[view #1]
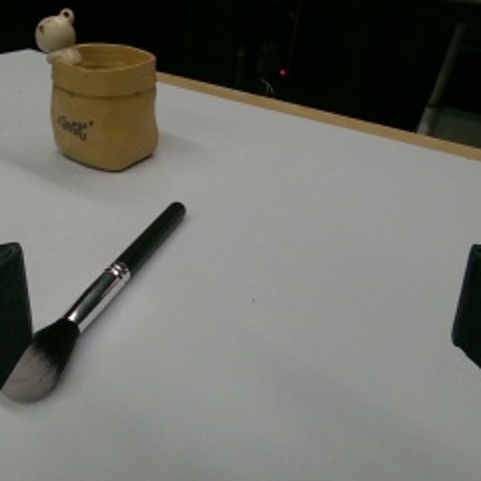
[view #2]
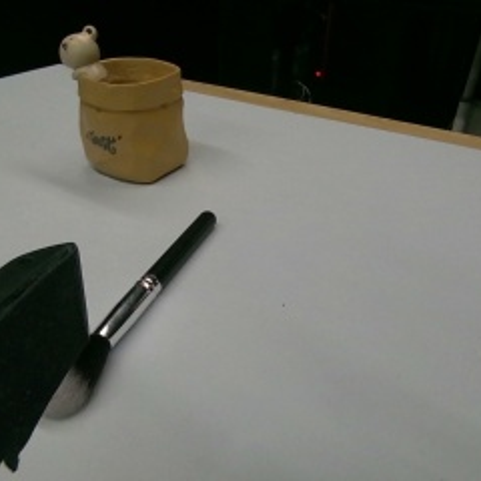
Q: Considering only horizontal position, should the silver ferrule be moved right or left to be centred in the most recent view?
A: right
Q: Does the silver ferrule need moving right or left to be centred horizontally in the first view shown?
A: right
